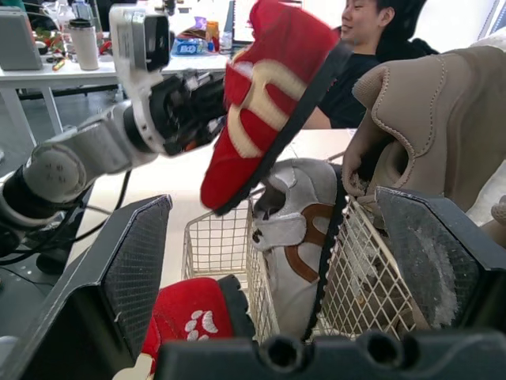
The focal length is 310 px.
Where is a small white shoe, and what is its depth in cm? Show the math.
Location: (297, 211)
Endpoints: (253, 235), (329, 254)
Apparent size = √((329 − 253)² + (254 − 235)²) = 78 px
True size ≈ 6.2 cm
Depth = focal length × true size / apparent size = 310 × 6.2 / 78 = 24.6 cm
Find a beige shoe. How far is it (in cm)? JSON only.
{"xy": [435, 107], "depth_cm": 14.9}
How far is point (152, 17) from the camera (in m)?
0.231
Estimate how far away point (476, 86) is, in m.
0.147
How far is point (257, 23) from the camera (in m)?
0.177
